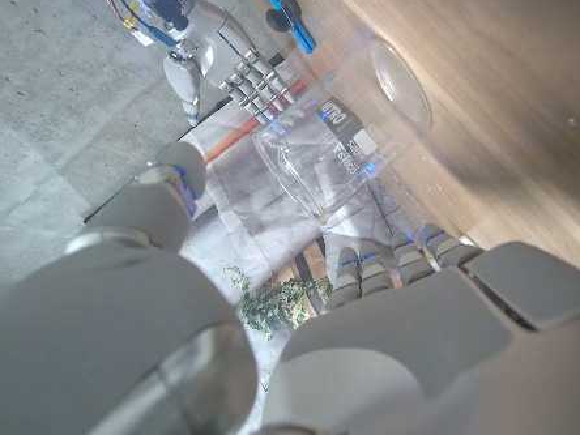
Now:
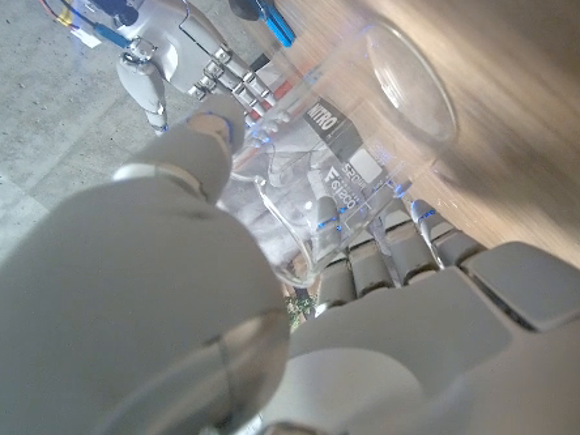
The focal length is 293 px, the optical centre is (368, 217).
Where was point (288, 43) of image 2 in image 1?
[309, 50]
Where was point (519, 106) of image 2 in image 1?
[460, 105]
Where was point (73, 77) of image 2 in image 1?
[107, 68]
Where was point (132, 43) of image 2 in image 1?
[178, 44]
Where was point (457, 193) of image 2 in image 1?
[439, 174]
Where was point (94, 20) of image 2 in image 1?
[150, 24]
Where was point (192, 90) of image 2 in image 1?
[222, 85]
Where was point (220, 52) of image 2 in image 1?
[248, 54]
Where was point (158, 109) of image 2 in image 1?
[194, 99]
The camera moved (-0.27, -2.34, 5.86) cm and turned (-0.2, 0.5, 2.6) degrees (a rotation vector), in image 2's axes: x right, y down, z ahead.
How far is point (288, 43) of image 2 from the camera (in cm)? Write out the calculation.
In image 1: (309, 50)
Lens distortion: small, but non-square pixels can throw off triangulation
Estimated depth ~ 29.3 cm
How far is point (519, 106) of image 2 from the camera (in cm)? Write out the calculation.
In image 1: (460, 105)
Lens distortion: small, but non-square pixels can throw off triangulation
Estimated depth ~ 8.6 cm
